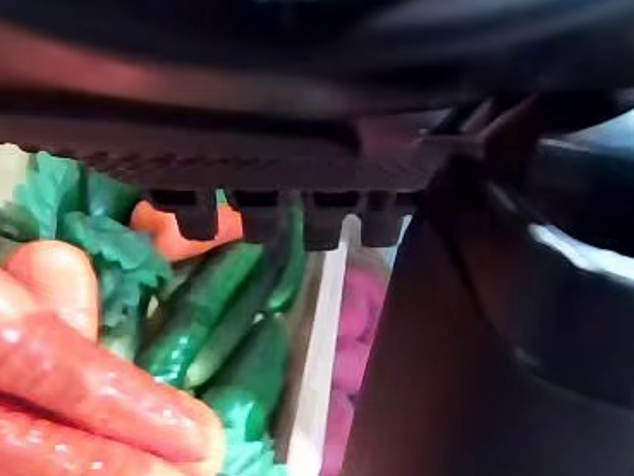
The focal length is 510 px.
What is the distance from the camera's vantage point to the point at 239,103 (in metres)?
0.057

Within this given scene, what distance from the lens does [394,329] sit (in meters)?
0.070

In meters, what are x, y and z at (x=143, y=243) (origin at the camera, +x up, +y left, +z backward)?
(-0.003, 0.086, -0.250)

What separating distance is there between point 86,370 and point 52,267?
0.057 meters

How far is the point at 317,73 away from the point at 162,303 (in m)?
0.233

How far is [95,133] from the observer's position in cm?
6.2

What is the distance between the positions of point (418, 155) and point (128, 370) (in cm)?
13.3

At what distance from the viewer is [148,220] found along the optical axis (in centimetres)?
25.8

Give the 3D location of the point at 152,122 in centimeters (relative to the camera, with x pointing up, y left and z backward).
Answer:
(1.3, 1.9, -6.0)

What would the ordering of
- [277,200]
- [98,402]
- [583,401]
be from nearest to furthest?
[583,401] < [277,200] < [98,402]

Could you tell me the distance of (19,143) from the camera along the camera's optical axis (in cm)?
6.7

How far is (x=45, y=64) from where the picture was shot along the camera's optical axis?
0.053 m

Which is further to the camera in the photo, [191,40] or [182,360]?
[182,360]

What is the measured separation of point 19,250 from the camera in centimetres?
19.1

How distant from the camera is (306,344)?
35.0cm

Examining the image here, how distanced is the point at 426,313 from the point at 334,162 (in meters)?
0.024

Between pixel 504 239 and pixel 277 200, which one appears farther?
pixel 277 200

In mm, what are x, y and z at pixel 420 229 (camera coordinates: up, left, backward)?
(1, -14, -72)

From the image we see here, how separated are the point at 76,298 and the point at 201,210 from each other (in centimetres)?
11.2

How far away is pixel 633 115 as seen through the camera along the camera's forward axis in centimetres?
5.9

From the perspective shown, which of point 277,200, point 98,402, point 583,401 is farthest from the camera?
point 98,402

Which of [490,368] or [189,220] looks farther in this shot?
[189,220]

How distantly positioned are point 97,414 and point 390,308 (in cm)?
11.9
